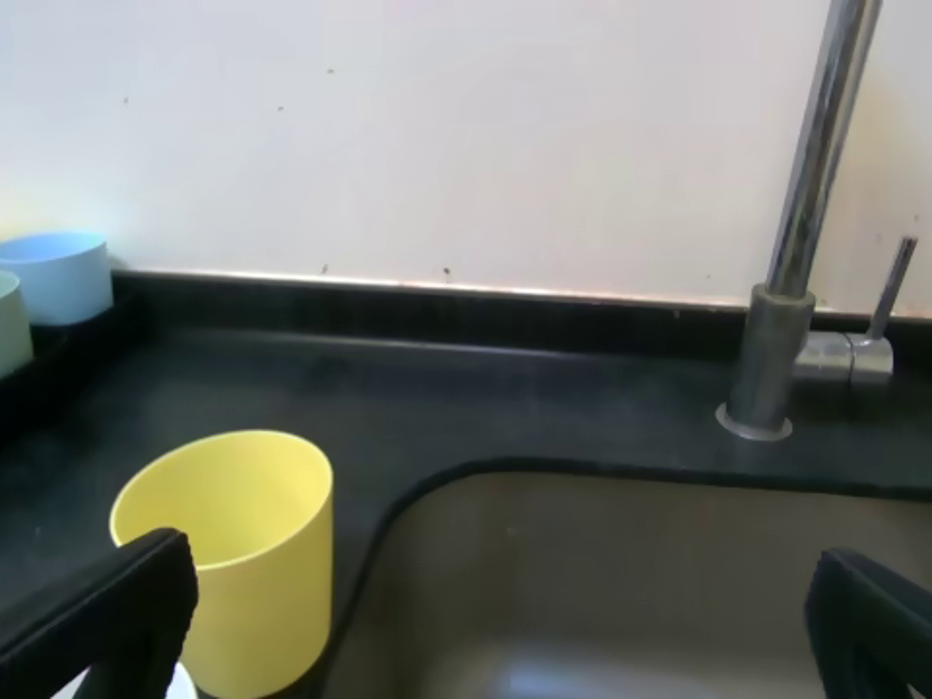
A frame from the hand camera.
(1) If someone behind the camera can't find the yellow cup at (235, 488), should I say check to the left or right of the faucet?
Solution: left
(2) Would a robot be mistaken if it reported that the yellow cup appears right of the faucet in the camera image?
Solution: yes
